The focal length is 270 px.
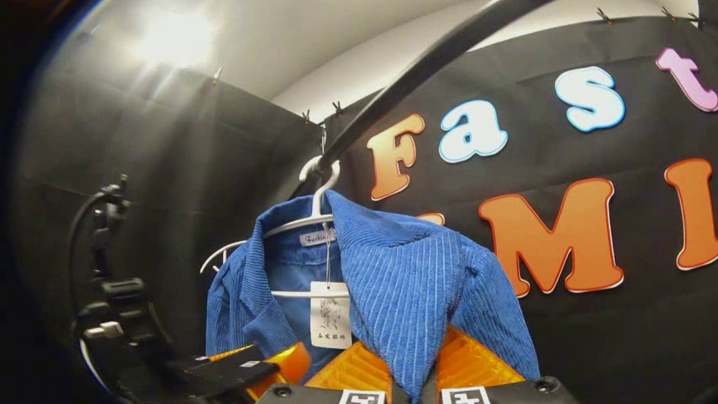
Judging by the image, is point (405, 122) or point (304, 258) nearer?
point (304, 258)

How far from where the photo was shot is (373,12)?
5.318 ft

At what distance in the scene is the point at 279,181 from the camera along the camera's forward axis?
3.399ft

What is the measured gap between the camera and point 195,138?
834 mm

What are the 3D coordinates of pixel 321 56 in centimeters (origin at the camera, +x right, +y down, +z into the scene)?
(-41.0, -150.6, 209.9)

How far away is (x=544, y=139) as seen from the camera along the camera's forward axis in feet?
1.681

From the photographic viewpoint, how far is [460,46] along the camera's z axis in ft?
0.407

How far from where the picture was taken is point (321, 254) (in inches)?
12.88

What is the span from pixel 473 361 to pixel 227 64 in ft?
9.200

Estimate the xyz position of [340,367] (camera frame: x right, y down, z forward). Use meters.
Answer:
(-0.011, 0.074, 0.086)

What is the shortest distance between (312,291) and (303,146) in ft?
3.019

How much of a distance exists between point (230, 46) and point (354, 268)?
8.498ft

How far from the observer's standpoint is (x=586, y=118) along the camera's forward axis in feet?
1.416

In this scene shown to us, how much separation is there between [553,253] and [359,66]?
1.932 metres

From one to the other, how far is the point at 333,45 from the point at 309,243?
7.649 ft

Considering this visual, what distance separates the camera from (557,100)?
1.629ft

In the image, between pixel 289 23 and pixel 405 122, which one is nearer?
pixel 405 122

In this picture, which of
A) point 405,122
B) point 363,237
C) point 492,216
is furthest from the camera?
point 405,122

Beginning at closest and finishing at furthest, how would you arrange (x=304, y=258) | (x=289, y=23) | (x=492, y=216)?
(x=304, y=258), (x=492, y=216), (x=289, y=23)

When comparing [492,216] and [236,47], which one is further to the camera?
[236,47]

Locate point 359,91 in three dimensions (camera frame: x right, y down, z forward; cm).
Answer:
(-2.1, -85.3, 166.9)

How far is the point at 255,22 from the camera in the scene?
1.584 meters

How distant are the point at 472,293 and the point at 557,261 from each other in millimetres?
478
